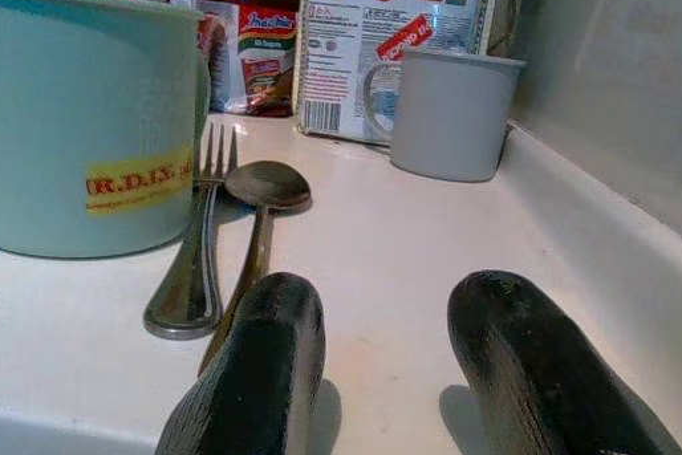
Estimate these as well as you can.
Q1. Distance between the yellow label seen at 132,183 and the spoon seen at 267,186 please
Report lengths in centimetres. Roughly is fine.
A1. Roughly 9 centimetres

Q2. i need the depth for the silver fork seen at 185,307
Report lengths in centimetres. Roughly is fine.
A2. Roughly 15 centimetres

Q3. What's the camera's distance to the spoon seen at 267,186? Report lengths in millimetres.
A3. Roughly 256 millimetres

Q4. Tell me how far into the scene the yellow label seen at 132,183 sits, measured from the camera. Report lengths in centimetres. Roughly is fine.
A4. Roughly 17 centimetres

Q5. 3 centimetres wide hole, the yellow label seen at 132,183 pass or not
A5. Yes

